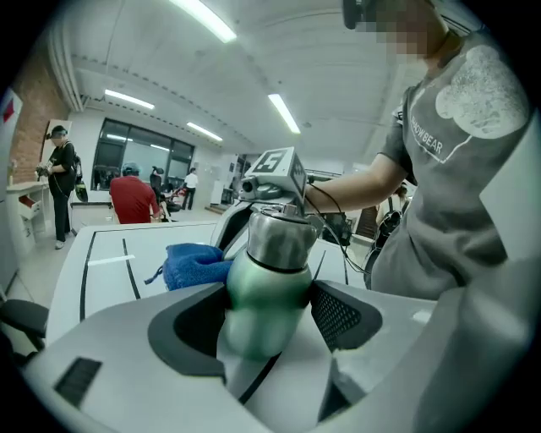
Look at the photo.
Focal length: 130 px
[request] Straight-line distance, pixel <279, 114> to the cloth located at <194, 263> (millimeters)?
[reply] 3396 millimeters
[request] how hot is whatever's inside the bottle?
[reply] i can't tell how hot it is from a photo.
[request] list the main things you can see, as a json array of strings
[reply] ["green and silver bottle", "blue cloth", "white table", "black and white gripper", "person in a grey t-shirt", "person in a red shirt", "person in dark clothes", "ceiling lights", "windows", "brick wall"]
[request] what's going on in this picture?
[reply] a gripper is around a green bottle with a silver top near a blue cloth on a white table, with a person in a grey t-shirt standing close by and other people further back in a bright room.
